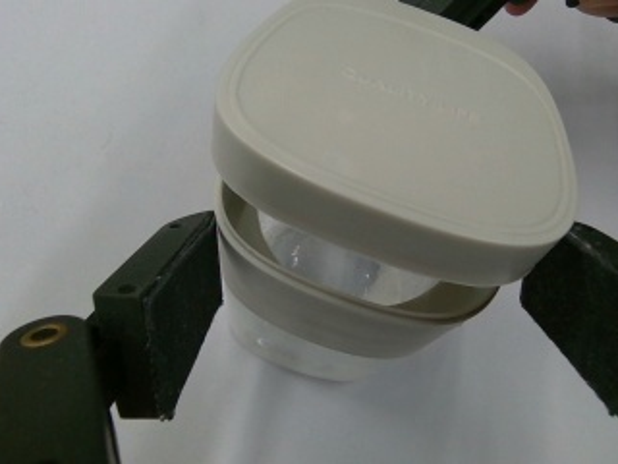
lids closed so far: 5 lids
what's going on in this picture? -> a container with a loose, tilted lid sits on a white surface between the dark jaws of a gripper.
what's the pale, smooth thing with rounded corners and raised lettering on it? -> it's the lid of a container.
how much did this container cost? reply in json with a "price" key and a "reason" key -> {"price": null, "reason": "can't tell the price from the photo"}
Is it the case that the point at column 64, row 55 is closer to the camera than the point at column 6, row 227? -> no
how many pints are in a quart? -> 2 pints
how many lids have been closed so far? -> 5 lids
